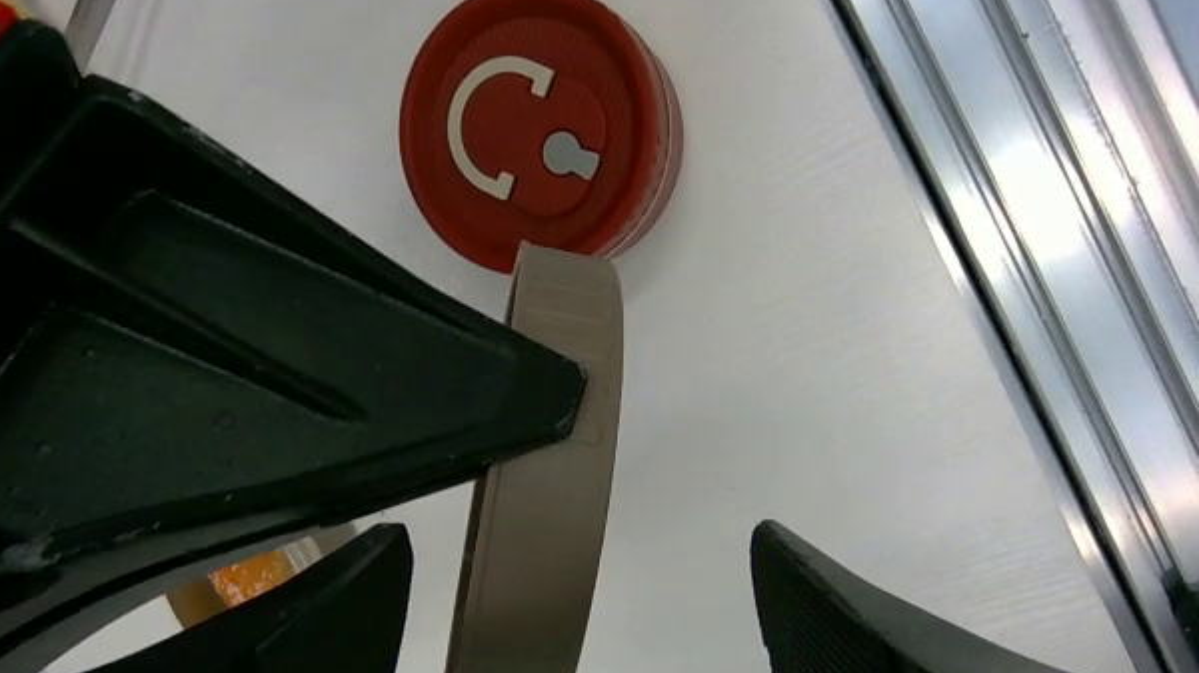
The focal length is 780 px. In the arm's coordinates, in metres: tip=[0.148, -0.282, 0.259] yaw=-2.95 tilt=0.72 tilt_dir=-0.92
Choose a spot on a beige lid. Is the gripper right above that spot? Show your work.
Beige lid: at (534, 538)
Where the gripper would land: (574, 541)
Offset right in the picture ≈ 0.003 m
Offset up in the picture ≈ 0.010 m
Picture right, in the arm's axes = (cos(yaw), sin(yaw)) = (cos(-2.95), sin(-2.95)) = (-0.982, -0.190)
Picture up, in the arm's axes = (-sin(yaw), cos(yaw)) = (0.190, -0.982)
Move = offset right * picture right + offset up * picture up = 0.003 * (-0.982, -0.190) + 0.010 * (0.190, -0.982) = (-0.001, -0.010) m
Goal = tip + move = (0.148, -0.282) + (-0.001, -0.010) = (0.147, -0.292) m
Length of the move = sqrt((-0.001)^2 + (-0.010)^2) = 0.010 m
Lined up (within 0.02 m)? 0.010 < 0.02, so yes
